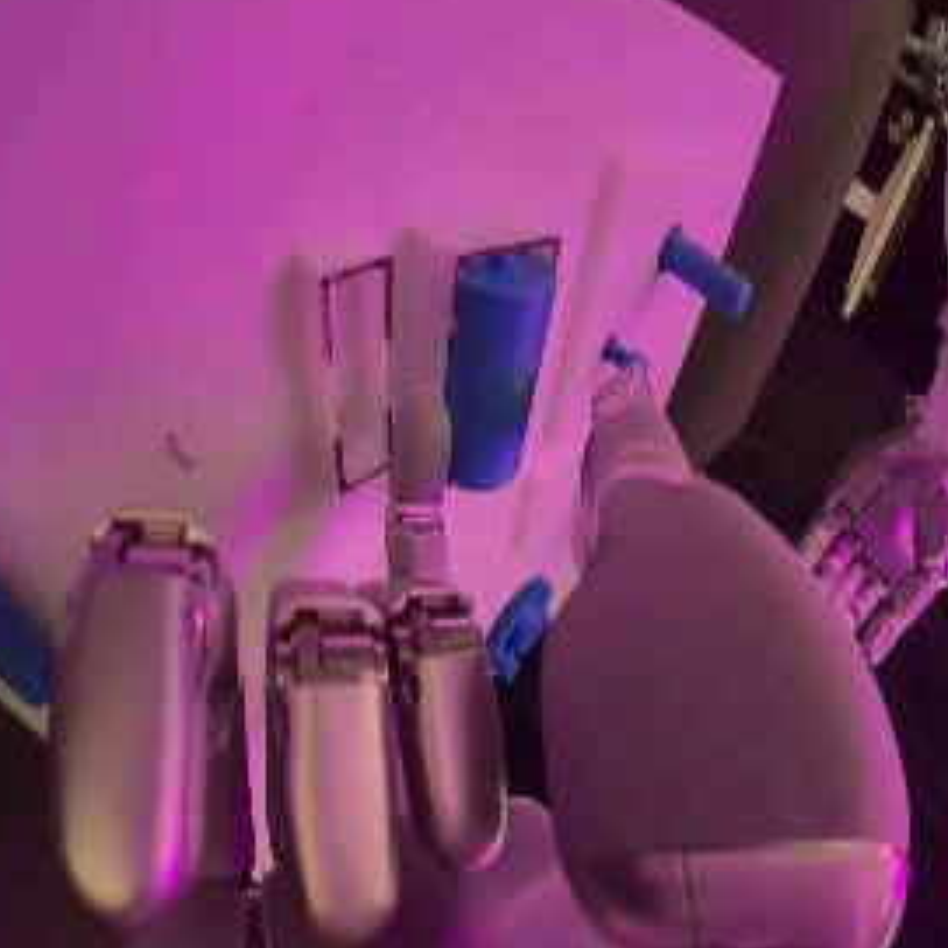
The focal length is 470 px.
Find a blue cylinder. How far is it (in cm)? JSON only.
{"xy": [505, 299], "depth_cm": 11.8}
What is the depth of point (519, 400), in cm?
13.9
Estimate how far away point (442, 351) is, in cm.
13.3
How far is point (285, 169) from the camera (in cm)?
8.4
